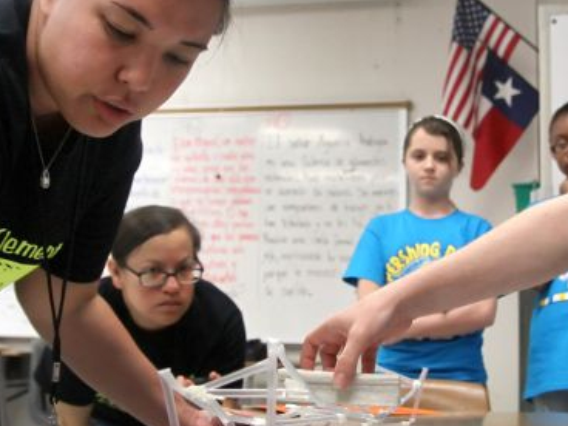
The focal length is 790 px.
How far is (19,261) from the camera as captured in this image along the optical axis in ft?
3.50

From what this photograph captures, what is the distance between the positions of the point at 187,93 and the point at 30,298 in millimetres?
3385

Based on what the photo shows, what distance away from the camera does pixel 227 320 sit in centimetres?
233

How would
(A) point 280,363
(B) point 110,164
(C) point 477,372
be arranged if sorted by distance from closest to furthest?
(A) point 280,363
(B) point 110,164
(C) point 477,372

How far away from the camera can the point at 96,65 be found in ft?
2.90

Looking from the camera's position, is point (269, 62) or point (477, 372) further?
point (269, 62)

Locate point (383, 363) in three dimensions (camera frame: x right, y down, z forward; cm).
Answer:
(30, 45, 238)

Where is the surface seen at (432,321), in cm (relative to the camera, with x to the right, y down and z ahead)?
(41, 30, 213)

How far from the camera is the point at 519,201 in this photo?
372cm

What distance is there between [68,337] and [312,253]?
301 cm

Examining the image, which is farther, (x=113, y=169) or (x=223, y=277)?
(x=223, y=277)

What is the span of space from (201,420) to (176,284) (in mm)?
1177

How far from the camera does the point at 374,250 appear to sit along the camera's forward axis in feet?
8.30

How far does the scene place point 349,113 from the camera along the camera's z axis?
413 centimetres

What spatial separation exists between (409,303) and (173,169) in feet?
11.8

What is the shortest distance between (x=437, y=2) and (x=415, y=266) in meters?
2.12

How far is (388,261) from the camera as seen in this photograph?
2.53 metres

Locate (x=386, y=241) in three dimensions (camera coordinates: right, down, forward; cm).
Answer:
(33, 9, 255)

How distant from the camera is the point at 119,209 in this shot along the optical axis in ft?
3.85

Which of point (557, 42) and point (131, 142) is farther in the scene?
point (557, 42)

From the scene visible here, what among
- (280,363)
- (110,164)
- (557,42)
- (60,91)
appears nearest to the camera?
(280,363)

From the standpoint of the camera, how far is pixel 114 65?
885 mm

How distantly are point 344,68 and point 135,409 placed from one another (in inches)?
129
